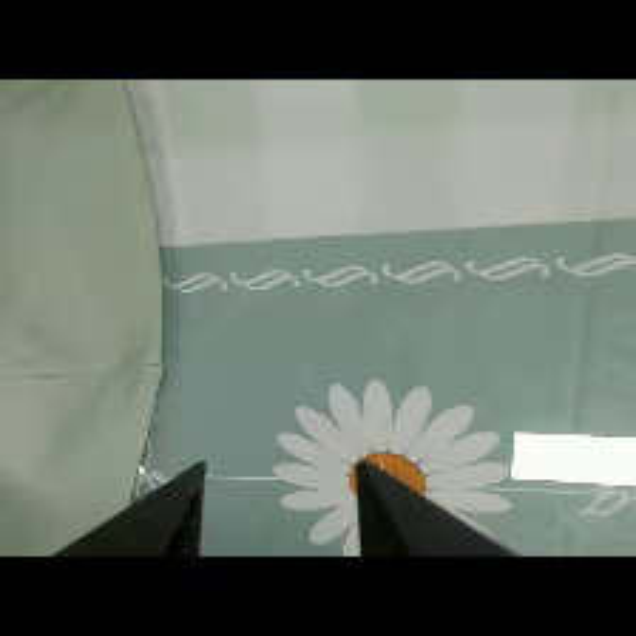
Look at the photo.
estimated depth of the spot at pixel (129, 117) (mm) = 289
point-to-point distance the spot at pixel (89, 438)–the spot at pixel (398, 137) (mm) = 237
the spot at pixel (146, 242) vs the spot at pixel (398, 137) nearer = spot at pixel (398, 137)
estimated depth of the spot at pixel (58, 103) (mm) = 293
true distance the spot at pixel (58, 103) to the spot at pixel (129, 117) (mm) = 34
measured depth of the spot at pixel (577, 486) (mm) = 319
